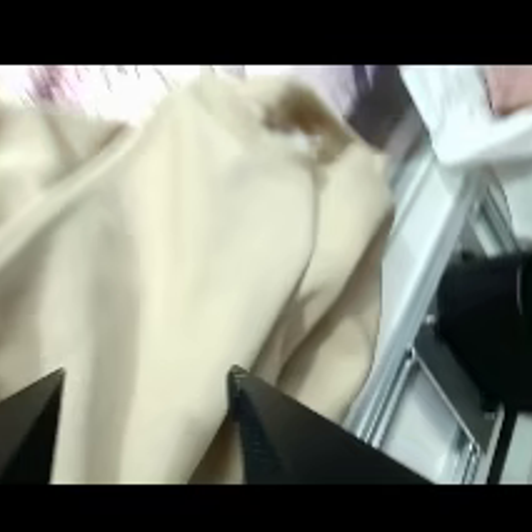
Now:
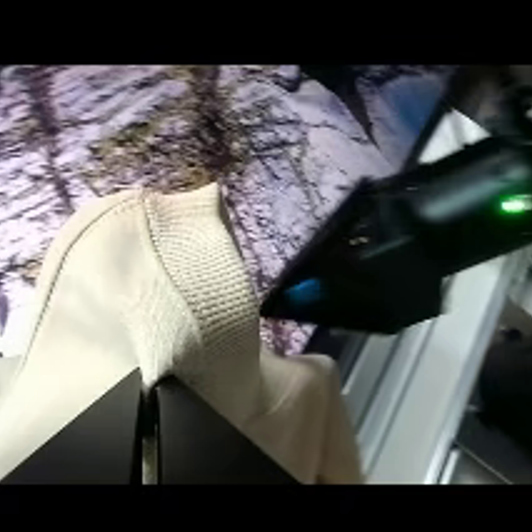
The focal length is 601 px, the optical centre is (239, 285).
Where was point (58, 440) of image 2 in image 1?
on the gripper
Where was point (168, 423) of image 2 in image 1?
on the gripper
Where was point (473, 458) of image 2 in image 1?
[423, 363]
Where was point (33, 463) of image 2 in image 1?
on the gripper
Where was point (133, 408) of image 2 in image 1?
on the gripper
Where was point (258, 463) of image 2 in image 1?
on the gripper
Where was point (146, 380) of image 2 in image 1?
moved
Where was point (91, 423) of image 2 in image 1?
on the gripper
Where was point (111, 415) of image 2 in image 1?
on the gripper
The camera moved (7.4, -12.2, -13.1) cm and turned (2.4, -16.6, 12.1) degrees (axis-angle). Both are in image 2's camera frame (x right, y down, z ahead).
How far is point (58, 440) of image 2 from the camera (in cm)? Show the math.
In image 1: it moves with the camera, so can't triangulate
Estimated depth: about 11.4 cm
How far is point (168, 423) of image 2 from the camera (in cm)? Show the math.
In image 1: it moves with the camera, so can't triangulate
Estimated depth: about 12.4 cm
